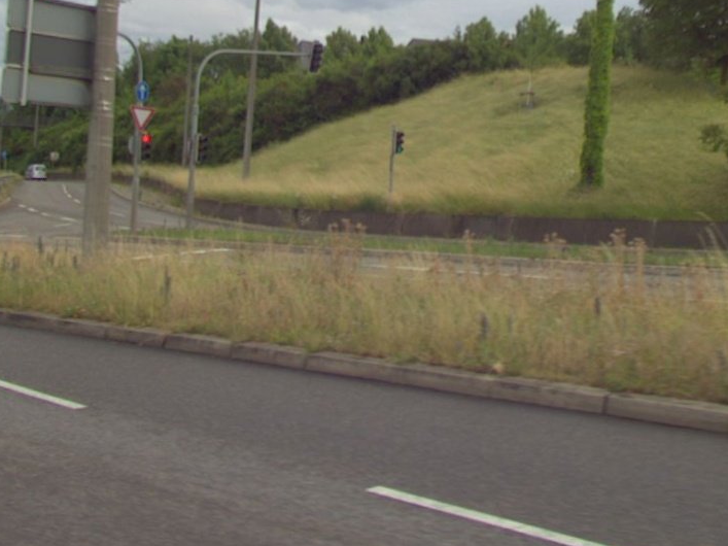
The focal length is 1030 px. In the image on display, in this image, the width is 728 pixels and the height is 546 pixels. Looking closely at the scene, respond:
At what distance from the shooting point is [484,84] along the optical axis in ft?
197

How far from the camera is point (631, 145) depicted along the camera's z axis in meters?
39.2

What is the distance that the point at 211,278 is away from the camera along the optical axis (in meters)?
13.6

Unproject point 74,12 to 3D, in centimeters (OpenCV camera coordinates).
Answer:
(-439, -382, 1528)

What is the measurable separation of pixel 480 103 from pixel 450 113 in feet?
5.51

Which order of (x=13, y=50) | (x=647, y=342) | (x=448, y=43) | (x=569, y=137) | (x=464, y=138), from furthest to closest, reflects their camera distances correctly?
(x=448, y=43)
(x=464, y=138)
(x=569, y=137)
(x=13, y=50)
(x=647, y=342)

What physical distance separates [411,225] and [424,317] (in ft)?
88.6

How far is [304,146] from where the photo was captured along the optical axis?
201 ft

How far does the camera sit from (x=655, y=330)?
8969mm

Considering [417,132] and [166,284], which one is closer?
[166,284]

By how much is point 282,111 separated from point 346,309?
61.0m

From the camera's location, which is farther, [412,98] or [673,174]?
[412,98]

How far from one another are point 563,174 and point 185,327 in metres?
28.4

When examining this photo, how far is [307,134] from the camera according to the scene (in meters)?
70.7

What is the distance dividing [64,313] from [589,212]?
2289 cm

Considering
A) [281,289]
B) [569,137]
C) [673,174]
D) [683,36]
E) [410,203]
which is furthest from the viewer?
[683,36]

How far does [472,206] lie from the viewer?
36361 millimetres

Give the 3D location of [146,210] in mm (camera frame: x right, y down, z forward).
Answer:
(-12980, -3636, 61324)

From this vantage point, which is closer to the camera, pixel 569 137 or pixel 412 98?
pixel 569 137

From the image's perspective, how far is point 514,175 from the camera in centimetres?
3893

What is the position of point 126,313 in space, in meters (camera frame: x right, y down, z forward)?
(-2.74, 0.44, 11.99)

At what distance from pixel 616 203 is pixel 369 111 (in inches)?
1493

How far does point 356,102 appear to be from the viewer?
6985 cm
